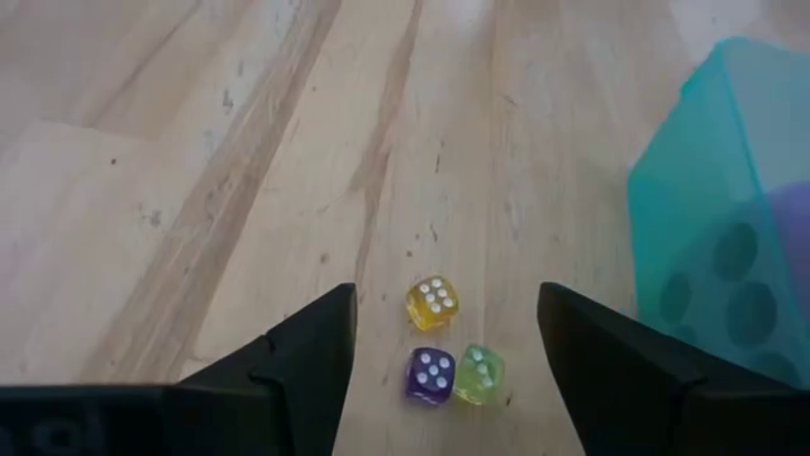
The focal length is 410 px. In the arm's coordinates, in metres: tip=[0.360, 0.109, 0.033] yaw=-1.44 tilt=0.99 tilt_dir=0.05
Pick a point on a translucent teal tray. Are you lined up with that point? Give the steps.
Translucent teal tray: pixel (718, 185)
Spot straight below the gripper: (427, 336)
Error right in the image ≈ 0.087 m
Error up in the image ≈ 0.037 m
Image right, in the arm's axes = (cos(yaw), sin(yaw)) = (cos(-1.44), sin(-1.44)) = (0.130, -0.991)
Image up, in the arm's axes = (-sin(yaw), cos(yaw)) = (0.991, 0.130)
Move = error right · image right + error up · image up = 0.087 · (0.130, -0.991) + 0.037 · (0.991, 0.130) = (0.048, -0.081) m
Goal = tip + move = (0.360, 0.109) + (0.048, -0.081) = (0.408, 0.028) m
Distance to move = √(0.048² + (-0.081)²) = 0.094 m
Lined up (within 0.02 m)? 0.094 ≥ 0.02, so no
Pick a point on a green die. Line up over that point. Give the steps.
Green die: pixel (479, 369)
Spot straight below the gripper: (427, 336)
Error right in the image ≈ 0.016 m
Error up in the image ≈ -0.009 m
Image right, in the arm's axes = (cos(yaw), sin(yaw)) = (cos(-1.44), sin(-1.44)) = (0.130, -0.991)
Image up, in the arm's axes = (-sin(yaw), cos(yaw)) = (0.991, 0.130)
Move = error right · image right + error up · image up = 0.016 · (0.130, -0.991) + (-0.009) · (0.991, 0.130) = (-0.007, -0.017) m
Goal = tip + move = (0.360, 0.109) + (-0.007, -0.017) = (0.353, 0.092) m
Distance to move = √((-0.007)² + (-0.017)²) = 0.018 m
Lined up before moving (within 0.02 m)? 0.018 < 0.02, so yes
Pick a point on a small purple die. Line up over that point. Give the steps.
Small purple die: pixel (432, 365)
Spot straight below the gripper: (427, 336)
Error right in the image ≈ 0.000 m
Error up in the image ≈ -0.011 m
Image right, in the arm's axes = (cos(yaw), sin(yaw)) = (cos(-1.44), sin(-1.44)) = (0.130, -0.991)
Image up, in the arm's axes = (-sin(yaw), cos(yaw)) = (0.991, 0.130)
Move = error right · image right + error up · image up = 0.000 · (0.130, -0.991) + (-0.011) · (0.991, 0.130) = (-0.011, -0.001) m
Goal = tip + move = (0.360, 0.109) + (-0.011, -0.001) = (0.349, 0.108) m
Distance to move = √((-0.011)² + (-0.001)²) = 0.011 m
Lined up before moving (within 0.02 m)? 0.011 < 0.02, so yes
